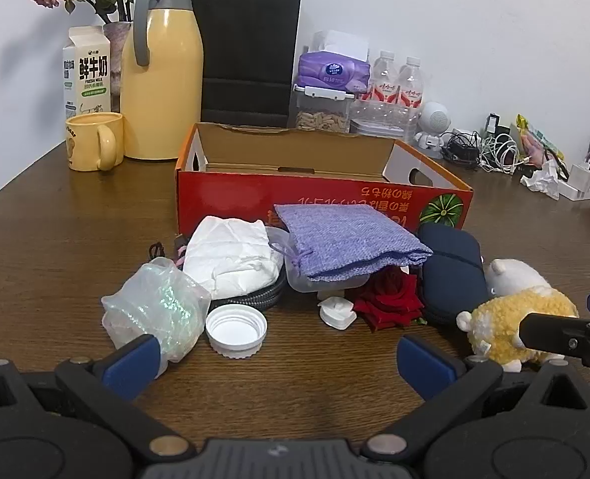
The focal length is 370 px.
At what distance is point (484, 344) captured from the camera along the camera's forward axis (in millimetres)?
237

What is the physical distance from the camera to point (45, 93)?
68.4cm

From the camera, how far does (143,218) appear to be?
0.39 metres

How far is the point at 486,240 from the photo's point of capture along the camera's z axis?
0.46 metres

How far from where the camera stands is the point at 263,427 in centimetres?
19.3

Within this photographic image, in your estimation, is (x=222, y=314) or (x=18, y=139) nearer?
(x=222, y=314)

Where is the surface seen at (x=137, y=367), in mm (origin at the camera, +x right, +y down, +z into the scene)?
(-53, 43, 112)

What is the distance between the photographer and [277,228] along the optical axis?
37.2 cm

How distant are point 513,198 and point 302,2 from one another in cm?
60.6

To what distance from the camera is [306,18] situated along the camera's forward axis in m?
0.71

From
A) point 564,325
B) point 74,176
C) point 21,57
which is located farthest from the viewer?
point 21,57

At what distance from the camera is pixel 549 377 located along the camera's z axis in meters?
0.08

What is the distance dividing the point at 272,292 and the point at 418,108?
27.28 inches

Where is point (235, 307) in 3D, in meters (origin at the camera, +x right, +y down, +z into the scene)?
(-0.042, 0.047, 0.255)

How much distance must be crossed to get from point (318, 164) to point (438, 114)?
0.41 metres

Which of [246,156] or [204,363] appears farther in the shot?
[246,156]

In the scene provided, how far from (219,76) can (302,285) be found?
0.53 meters

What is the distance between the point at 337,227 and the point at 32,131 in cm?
83.9

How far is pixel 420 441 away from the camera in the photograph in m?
0.06

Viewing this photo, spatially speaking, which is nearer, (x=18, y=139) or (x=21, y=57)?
(x=21, y=57)

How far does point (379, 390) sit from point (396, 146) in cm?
44.8

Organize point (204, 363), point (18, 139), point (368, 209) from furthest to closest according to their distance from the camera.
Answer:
point (18, 139), point (368, 209), point (204, 363)

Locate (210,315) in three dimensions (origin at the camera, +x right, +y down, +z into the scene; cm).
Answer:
(-5.7, 5.2, 24.6)
